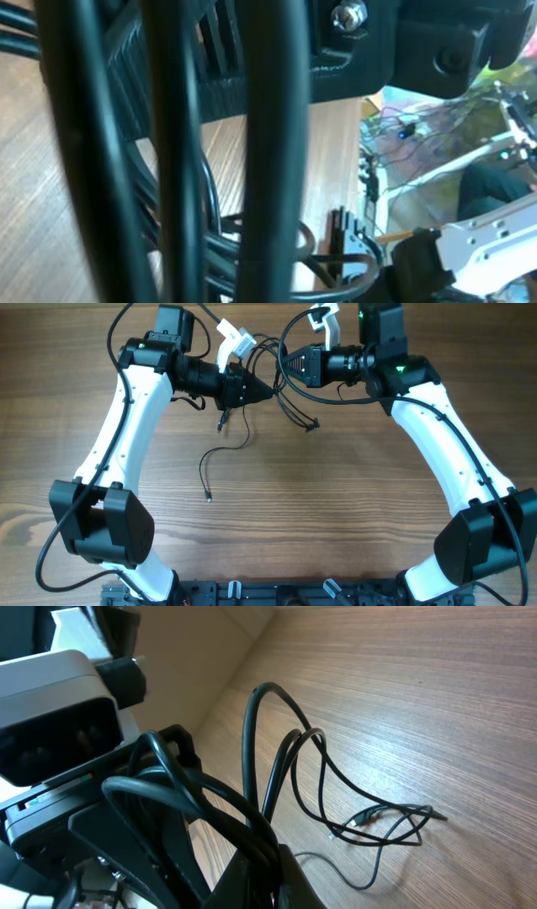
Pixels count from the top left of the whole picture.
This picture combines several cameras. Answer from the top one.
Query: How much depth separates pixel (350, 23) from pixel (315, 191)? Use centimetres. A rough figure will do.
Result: 55 centimeters
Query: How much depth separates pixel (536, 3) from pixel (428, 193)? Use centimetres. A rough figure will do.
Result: 238 centimeters
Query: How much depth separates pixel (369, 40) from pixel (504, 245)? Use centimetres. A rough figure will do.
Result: 31 centimeters
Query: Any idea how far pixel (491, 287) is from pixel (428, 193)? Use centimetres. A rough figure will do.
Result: 215 centimeters
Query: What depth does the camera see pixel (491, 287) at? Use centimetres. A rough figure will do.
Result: 45 centimeters
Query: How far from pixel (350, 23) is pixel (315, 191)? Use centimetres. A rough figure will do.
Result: 56 centimeters
